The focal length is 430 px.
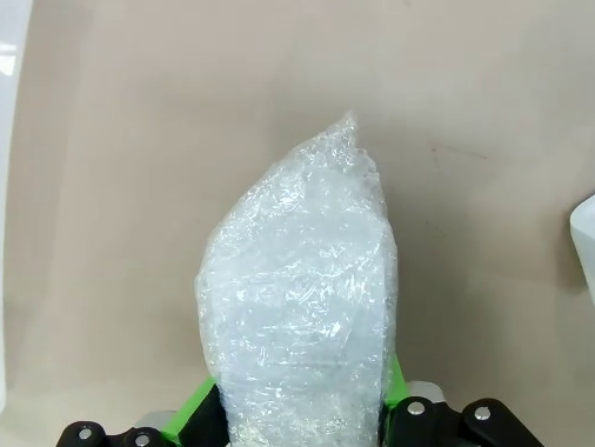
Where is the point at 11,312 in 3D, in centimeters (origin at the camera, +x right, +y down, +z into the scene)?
(-17.9, 5.4, 22.0)

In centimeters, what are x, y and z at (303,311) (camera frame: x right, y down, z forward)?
(0.2, 2.3, 10.9)

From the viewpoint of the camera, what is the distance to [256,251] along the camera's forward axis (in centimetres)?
11.3

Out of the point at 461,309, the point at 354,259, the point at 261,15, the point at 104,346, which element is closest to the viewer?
the point at 354,259

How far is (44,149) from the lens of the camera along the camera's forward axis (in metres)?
0.194

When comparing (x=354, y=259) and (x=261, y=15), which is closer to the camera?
(x=354, y=259)

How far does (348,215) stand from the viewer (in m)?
0.111

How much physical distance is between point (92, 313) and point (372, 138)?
0.567 feet

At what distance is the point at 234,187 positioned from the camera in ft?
0.623

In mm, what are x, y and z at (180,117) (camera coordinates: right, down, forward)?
(-53, -49, 185)

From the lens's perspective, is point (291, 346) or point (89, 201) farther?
point (89, 201)

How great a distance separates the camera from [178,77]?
0.181 meters

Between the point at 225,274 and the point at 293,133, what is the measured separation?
0.290 ft

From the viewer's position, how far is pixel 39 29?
179 millimetres

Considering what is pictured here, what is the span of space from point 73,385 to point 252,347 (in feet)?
0.603

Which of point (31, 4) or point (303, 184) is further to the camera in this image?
point (31, 4)

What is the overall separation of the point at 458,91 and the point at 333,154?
83 millimetres

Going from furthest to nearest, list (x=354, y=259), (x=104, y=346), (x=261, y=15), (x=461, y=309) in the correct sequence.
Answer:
(x=104, y=346)
(x=461, y=309)
(x=261, y=15)
(x=354, y=259)

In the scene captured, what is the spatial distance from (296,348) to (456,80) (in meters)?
0.133

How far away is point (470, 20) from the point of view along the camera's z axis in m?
0.163

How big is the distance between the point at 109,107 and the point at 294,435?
0.165m

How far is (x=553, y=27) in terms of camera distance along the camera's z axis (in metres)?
0.159

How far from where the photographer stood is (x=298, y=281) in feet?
0.358
